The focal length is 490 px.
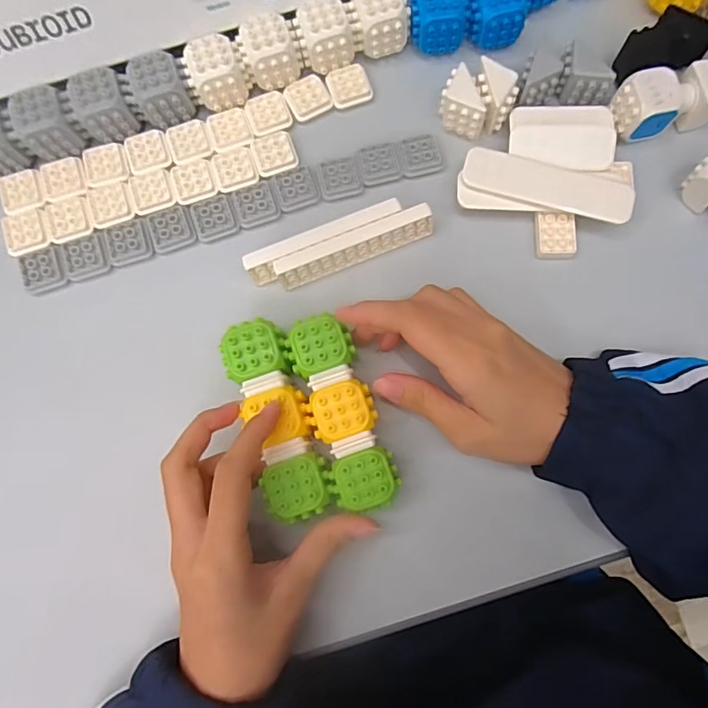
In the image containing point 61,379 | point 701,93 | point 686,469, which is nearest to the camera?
point 686,469

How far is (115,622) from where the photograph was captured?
1.221 feet

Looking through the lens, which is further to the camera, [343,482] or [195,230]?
[195,230]

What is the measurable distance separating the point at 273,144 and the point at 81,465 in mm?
268

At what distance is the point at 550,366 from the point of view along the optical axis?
0.262 m

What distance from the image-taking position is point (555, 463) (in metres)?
0.248

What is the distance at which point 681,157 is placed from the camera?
1.043ft

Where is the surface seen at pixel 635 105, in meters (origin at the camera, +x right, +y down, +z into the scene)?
(0.176, -0.154, 0.299)

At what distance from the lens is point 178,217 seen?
0.335 m

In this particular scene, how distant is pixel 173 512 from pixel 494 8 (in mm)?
355

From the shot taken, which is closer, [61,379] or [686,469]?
[686,469]

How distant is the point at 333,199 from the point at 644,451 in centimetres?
24.0

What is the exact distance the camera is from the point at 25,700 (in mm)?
321

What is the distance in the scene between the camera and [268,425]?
263 mm

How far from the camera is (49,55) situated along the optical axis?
328mm

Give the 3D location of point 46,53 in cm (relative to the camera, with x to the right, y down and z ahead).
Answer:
(-18.6, -18.3, 32.7)

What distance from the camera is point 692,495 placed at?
22.4 cm

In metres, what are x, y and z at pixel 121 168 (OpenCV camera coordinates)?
(-0.151, -0.122, 0.346)

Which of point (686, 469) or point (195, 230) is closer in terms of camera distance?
point (686, 469)

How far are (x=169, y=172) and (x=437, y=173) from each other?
0.177 meters

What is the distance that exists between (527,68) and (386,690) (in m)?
0.381

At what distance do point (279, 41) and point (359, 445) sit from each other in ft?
0.842

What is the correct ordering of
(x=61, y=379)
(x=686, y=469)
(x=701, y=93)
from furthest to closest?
1. (x=61, y=379)
2. (x=701, y=93)
3. (x=686, y=469)
